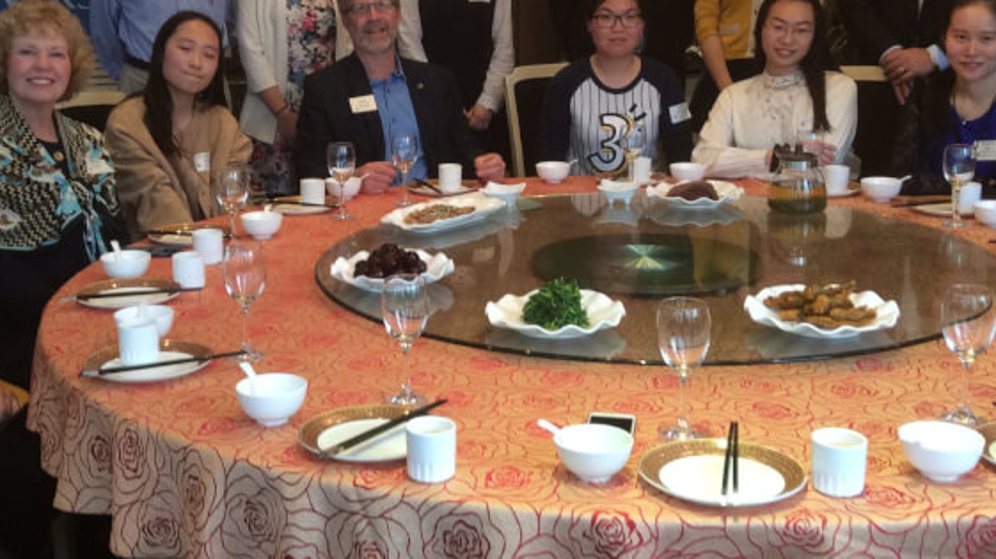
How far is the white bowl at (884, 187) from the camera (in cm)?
287.3
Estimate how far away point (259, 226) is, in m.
2.64
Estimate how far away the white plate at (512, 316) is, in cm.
192.4
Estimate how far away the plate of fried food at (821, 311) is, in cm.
186.6
